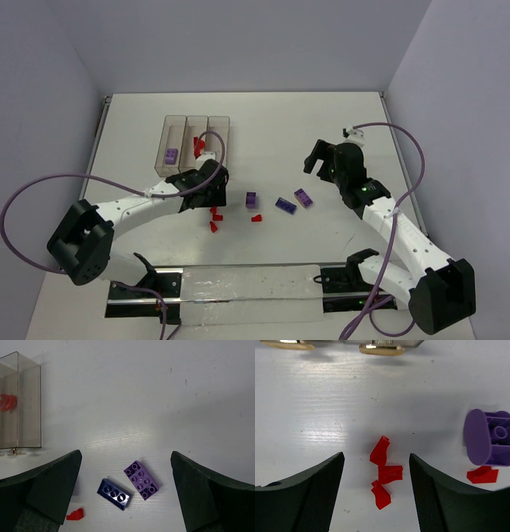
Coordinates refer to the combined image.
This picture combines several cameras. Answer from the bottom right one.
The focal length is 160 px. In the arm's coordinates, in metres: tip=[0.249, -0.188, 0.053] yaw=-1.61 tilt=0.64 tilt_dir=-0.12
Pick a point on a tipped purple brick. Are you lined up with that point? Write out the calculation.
Tipped purple brick: pixel (490, 438)
Spot straight below the gripper: (375, 443)
Offset right in the picture ≈ 0.111 m
Offset up in the picture ≈ 0.016 m
Picture right, in the arm's axes = (cos(yaw), sin(yaw)) = (cos(-1.61), sin(-1.61)) = (-0.039, -0.999)
Picture up, in the arm's axes = (-sin(yaw), cos(yaw)) = (0.999, -0.039)
Move = offset right · picture right + offset up · picture up = 0.111 · (-0.039, -0.999) + 0.016 · (0.999, -0.039) = (0.012, -0.112) m
Goal = tip + move = (0.249, -0.188) + (0.012, -0.112) = (0.261, -0.300) m
Length of the move = √(0.012² + (-0.112)²) = 0.113 m
Lined up (within 0.02 m)? 0.113 ≥ 0.02, so no
